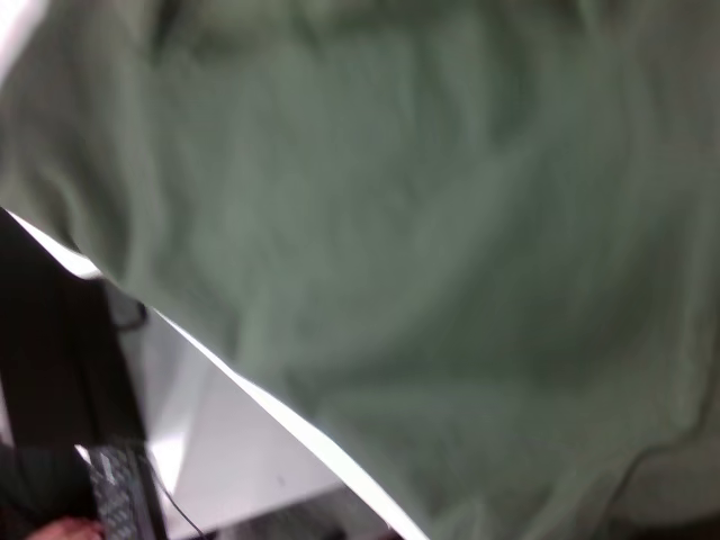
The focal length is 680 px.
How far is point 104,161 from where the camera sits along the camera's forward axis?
1.284 ft

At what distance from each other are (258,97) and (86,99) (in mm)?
145

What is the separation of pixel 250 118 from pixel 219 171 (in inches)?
1.27

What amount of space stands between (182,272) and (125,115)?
97 mm

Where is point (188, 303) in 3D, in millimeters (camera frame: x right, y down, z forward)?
(-90, 16, 346)

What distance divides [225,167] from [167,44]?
77 mm

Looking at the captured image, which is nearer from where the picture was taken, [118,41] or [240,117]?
[240,117]

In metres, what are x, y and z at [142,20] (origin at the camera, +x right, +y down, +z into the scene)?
(-0.117, -0.131, 0.359)

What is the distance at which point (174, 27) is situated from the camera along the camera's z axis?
1.126 feet

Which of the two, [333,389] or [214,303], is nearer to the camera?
[333,389]

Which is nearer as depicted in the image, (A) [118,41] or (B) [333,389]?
(B) [333,389]

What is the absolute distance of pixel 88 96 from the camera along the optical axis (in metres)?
0.39

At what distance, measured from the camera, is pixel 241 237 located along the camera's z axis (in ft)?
1.04

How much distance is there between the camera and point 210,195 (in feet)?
1.09

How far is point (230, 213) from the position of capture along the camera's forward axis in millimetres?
324

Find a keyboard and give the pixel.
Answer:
[118,496]

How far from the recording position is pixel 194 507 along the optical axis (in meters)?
0.71

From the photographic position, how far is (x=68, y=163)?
15.86 inches
